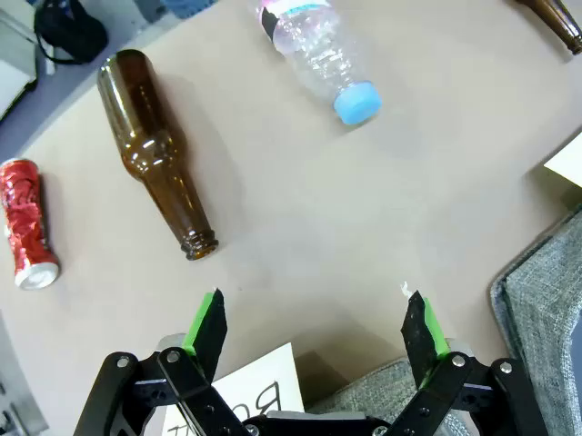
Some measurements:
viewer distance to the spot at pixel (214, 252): 22cm.
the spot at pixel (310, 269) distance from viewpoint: 21cm.
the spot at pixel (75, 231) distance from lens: 25cm.
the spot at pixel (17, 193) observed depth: 24cm.
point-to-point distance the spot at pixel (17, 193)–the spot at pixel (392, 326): 35cm.
